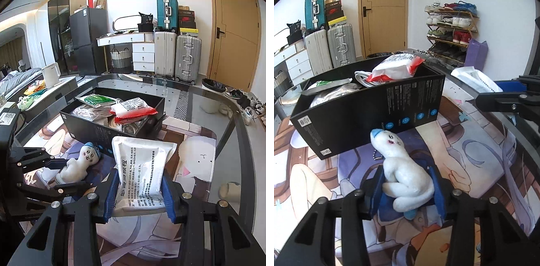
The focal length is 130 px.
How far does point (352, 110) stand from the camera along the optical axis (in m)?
0.114

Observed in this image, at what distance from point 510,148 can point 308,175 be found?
0.982ft

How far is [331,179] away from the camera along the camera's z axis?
121 millimetres

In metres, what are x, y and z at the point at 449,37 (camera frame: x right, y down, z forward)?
(0.514, -1.175, 1.143)

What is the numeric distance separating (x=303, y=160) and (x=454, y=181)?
0.204 m

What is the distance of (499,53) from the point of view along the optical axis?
0.895 meters

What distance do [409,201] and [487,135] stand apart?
0.530ft

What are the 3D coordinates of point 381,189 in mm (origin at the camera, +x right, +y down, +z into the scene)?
(-21, 46, 93)

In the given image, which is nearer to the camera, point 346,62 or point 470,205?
point 470,205

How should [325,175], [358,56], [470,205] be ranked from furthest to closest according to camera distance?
[358,56], [325,175], [470,205]

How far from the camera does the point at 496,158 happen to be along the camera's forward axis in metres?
0.142

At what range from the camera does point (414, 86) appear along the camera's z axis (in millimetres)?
126

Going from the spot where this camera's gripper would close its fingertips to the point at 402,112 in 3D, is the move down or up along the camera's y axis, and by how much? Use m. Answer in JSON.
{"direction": "up", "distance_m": 0.061}

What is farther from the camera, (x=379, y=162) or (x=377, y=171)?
(x=379, y=162)

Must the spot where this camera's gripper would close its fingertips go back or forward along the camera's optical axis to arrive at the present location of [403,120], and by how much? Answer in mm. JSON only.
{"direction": "forward", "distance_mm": 27}

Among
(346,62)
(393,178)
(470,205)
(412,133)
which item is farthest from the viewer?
(346,62)

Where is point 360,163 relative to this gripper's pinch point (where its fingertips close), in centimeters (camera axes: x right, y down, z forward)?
(-5.6, -0.2, 0.7)

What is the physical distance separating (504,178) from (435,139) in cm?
11.3

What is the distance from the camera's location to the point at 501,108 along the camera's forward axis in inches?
3.40

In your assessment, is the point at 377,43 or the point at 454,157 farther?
the point at 377,43

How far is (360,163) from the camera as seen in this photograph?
0.450ft

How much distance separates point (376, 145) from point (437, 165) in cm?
7.2

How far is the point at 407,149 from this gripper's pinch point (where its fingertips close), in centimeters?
2.9

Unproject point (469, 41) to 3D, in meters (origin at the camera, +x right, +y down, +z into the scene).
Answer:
(0.665, -0.984, 0.959)

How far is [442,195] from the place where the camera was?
0.251 feet

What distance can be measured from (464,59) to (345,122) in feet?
5.070

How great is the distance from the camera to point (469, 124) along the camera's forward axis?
0.186 metres
